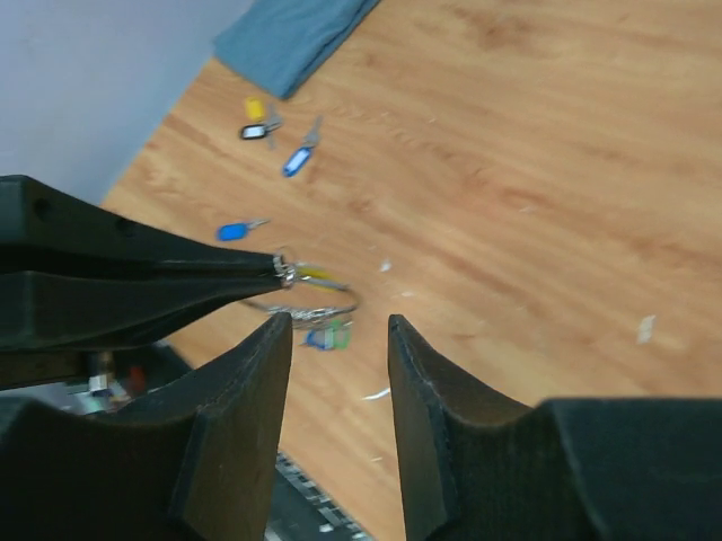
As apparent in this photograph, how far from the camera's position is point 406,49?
587 mm

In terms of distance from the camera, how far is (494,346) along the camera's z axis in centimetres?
42.3

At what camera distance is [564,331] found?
406 mm

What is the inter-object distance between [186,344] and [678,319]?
52.6 cm

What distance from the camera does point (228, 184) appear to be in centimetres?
61.7

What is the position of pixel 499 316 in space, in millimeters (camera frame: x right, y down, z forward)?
(139, 48, 431)

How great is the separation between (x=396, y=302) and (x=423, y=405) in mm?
398

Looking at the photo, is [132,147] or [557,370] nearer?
[557,370]

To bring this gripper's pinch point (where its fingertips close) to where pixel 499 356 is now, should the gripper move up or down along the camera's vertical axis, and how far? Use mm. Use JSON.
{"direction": "down", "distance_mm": 66}

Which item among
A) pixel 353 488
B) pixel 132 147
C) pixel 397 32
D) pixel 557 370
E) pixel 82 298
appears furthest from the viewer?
pixel 132 147

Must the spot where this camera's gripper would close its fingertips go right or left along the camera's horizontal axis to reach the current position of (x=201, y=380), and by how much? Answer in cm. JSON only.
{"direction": "left", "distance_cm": 2.5}

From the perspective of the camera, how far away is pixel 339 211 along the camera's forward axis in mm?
537

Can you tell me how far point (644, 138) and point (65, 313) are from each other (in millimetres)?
509

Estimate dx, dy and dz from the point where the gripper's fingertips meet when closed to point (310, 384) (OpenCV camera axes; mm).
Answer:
(-44, 107, 326)

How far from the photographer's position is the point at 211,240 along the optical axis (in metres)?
0.592

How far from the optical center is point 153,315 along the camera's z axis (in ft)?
0.547

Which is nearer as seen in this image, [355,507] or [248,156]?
[355,507]

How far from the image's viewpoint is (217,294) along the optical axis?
191 millimetres

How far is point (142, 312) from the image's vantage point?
16.3 cm

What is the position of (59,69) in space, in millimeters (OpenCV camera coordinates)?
(-432, -287, 628)

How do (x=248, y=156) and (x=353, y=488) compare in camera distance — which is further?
(x=248, y=156)

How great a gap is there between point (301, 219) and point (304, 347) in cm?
16.2

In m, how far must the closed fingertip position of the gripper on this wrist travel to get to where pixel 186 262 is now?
0.074

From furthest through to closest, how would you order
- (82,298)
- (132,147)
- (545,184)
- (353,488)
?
(132,147) > (545,184) > (353,488) > (82,298)

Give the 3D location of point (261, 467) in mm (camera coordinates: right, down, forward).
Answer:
(-22, 46, 101)

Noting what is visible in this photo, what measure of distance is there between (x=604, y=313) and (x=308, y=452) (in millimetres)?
318

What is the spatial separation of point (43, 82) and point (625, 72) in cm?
75.7
